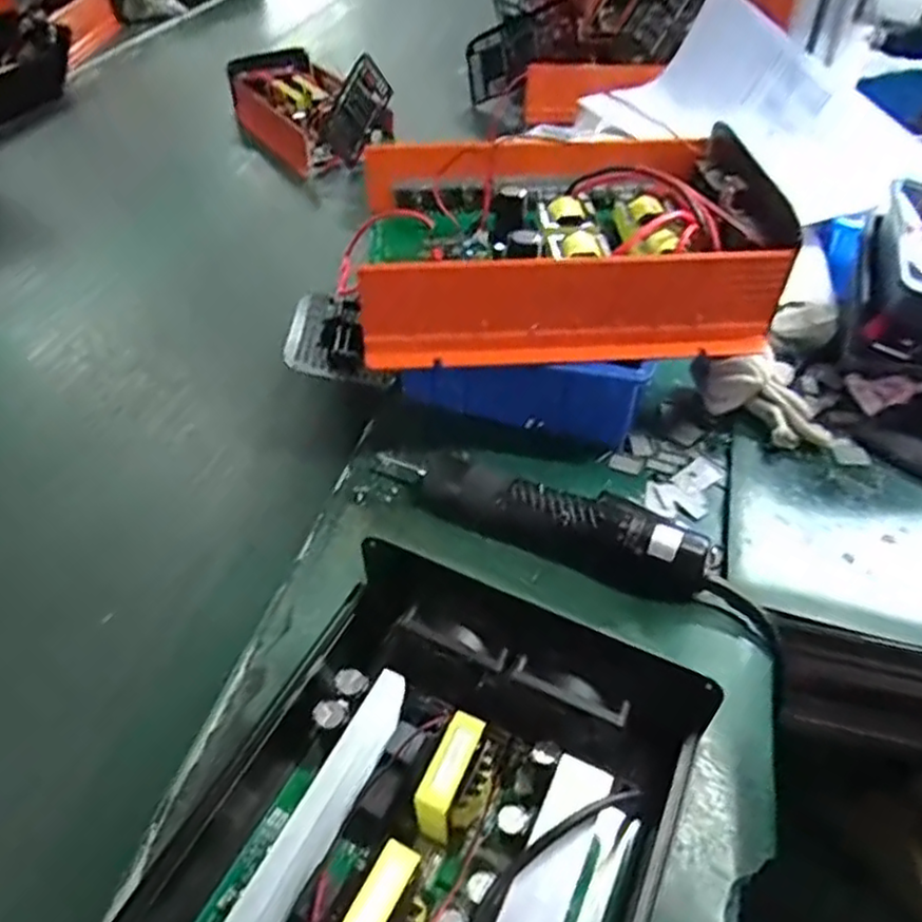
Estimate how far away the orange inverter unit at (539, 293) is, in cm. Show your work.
Opposite edges: (297, 306), (789, 277)
Real size across the view: about 38.3 cm
Size in pixels = sqrt((789 - 297)^2 + (306 - 277)^2) = 493 px
Focal length: about 720 px
Depth = focal length * real size / size in pixels = 720 * 38.3 / 493 = 55.9 cm
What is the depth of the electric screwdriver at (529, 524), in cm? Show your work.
Opposite edges: (378, 455), (707, 583)
Real size across the view: about 24.4 cm
Size in pixels = sqrt((707 - 378)^2 + (583 - 455)^2) = 353 px
Depth = focal length * real size / size in pixels = 720 * 24.4 / 353 = 49.8 cm
